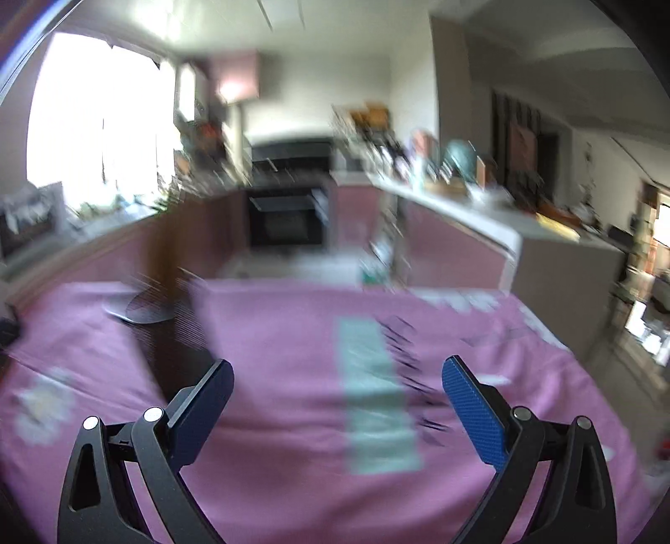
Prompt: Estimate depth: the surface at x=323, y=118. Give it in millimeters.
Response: 2292mm

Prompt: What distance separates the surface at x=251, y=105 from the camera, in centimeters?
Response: 214.7cm

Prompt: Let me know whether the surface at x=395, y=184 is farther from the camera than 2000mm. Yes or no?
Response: no

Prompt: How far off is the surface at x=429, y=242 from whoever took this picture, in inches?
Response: 38.2in

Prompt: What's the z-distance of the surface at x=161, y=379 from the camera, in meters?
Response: 0.176m

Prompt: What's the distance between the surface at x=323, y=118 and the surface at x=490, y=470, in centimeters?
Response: 291.9cm

